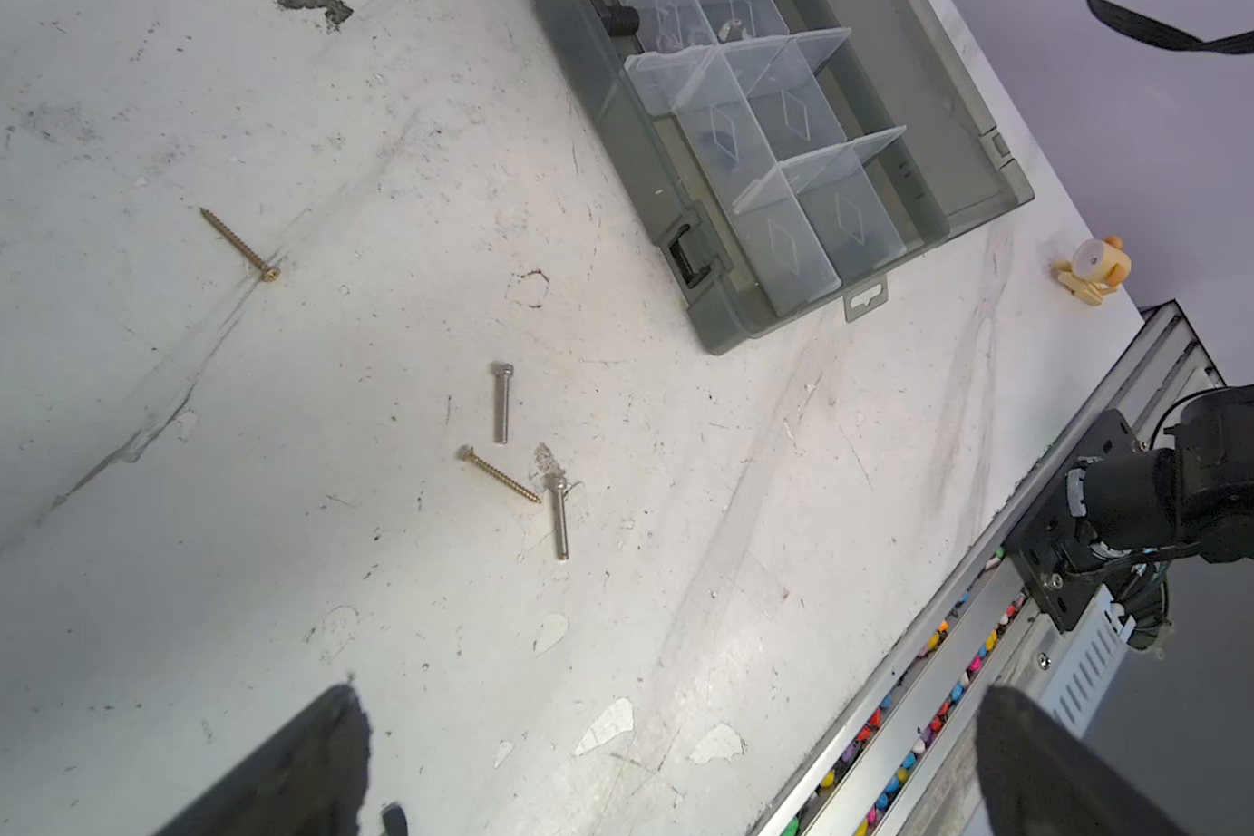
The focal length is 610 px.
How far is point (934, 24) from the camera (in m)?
0.566
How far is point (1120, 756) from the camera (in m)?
0.410
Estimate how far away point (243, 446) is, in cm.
24.1
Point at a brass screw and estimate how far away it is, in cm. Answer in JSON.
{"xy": [268, 272], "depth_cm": 26.1}
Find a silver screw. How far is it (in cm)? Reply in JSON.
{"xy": [505, 370], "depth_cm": 29.2}
